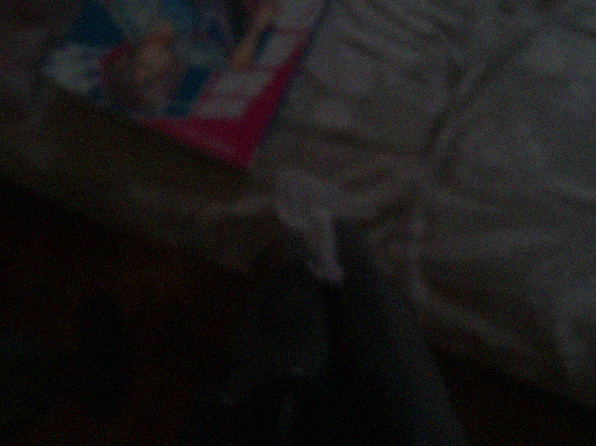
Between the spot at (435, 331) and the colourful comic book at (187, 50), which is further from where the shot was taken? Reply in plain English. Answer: In terms of distance to the camera, between the colourful comic book at (187, 50) and the spot at (435, 331) the larger belongs to the spot at (435, 331).
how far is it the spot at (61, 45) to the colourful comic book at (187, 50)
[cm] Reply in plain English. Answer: The distance of the spot at (61, 45) from the colourful comic book at (187, 50) is about 8.3 cm.
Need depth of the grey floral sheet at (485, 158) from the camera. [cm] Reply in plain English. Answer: From where the picture was taken, the grey floral sheet at (485, 158) is about 29.0 cm away.
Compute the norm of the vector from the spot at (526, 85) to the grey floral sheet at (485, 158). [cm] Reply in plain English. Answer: The direct distance between the spot at (526, 85) and the grey floral sheet at (485, 158) works out to 7.0 cm.
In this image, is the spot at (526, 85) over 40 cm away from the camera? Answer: no
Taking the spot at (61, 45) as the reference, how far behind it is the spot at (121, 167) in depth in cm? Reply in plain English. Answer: Behind the spot at (61, 45), at a greater camera distance, sits the spot at (121, 167), by 4.9 cm.
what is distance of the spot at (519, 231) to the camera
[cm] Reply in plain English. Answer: The z-distance from the camera to the spot at (519, 231) is 29.1 cm.
